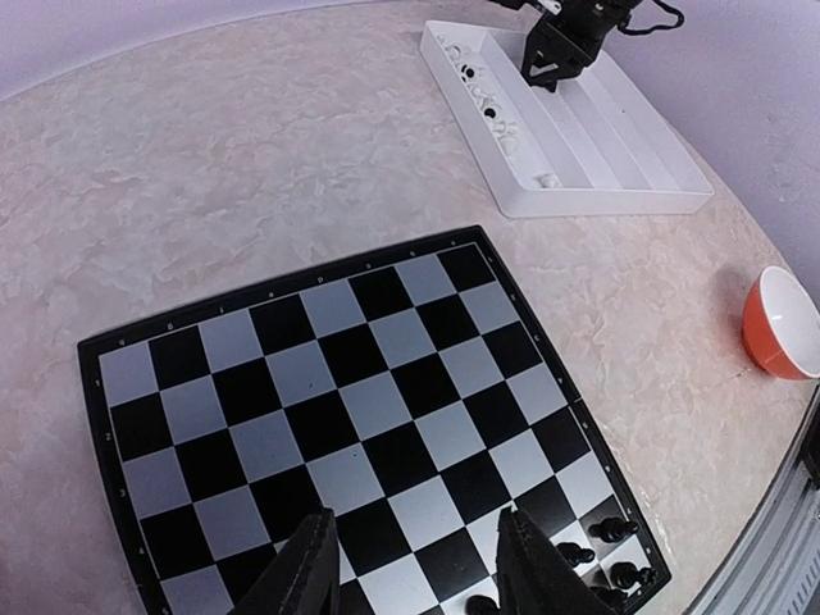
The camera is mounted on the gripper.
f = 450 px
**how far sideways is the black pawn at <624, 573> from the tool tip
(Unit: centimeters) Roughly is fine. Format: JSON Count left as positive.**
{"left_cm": -12}

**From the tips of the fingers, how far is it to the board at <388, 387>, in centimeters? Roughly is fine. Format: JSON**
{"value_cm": 16}

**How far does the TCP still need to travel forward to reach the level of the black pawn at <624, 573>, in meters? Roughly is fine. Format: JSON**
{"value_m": 0.06}

